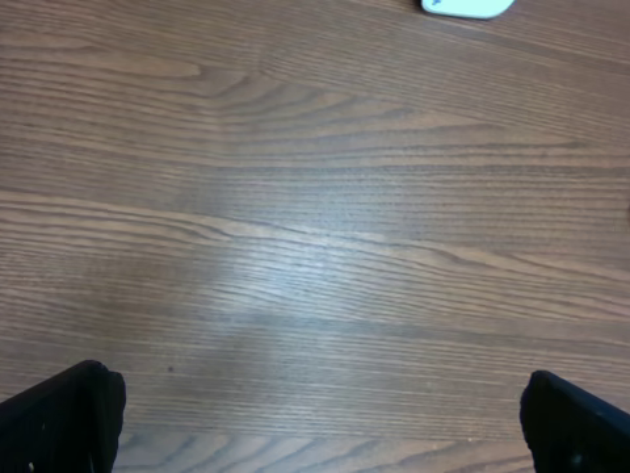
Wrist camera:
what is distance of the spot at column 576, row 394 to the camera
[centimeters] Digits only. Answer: 7.8
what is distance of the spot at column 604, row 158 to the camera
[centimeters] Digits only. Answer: 41.8
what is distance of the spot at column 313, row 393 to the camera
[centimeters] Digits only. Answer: 33.1
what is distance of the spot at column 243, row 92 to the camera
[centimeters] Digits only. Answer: 35.0
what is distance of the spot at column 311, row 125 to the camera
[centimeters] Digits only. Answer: 35.8
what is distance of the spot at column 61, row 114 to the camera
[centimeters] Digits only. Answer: 31.8
